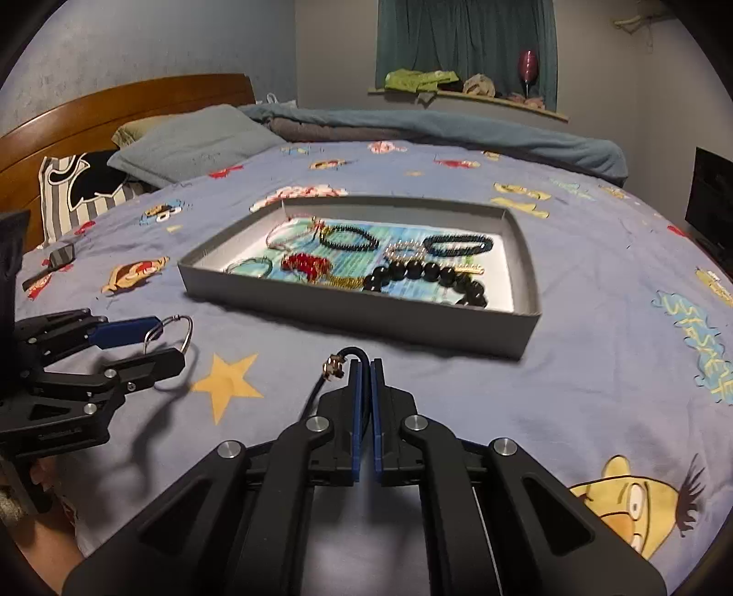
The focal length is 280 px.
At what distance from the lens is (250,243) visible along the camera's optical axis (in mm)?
318

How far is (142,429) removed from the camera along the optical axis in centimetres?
12.4

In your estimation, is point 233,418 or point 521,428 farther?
point 233,418

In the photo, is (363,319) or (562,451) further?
(363,319)

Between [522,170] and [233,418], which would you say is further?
[522,170]

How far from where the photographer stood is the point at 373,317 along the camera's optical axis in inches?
6.64

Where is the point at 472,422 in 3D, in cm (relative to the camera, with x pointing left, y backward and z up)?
(-5.3, -12.1, -5.9)

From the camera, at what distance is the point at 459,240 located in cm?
27.9

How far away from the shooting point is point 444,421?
0.408 ft

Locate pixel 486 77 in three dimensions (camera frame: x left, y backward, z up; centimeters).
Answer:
(-115.6, -183.4, 209.3)

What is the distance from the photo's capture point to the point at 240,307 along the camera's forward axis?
21.2 cm

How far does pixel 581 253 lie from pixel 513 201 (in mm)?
192

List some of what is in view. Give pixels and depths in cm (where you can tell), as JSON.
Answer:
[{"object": "grey shallow box", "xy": [357, 317], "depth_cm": 17.3}, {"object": "silver wire bangle", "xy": [172, 329]}, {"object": "wooden headboard", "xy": [115, 107]}, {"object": "black cord bracelet", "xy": [342, 362]}]

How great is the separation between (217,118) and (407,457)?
1336mm

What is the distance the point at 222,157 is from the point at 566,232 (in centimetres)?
96.2

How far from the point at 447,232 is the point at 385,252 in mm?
85

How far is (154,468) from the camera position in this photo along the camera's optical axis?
10.7 cm

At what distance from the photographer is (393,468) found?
0.065m
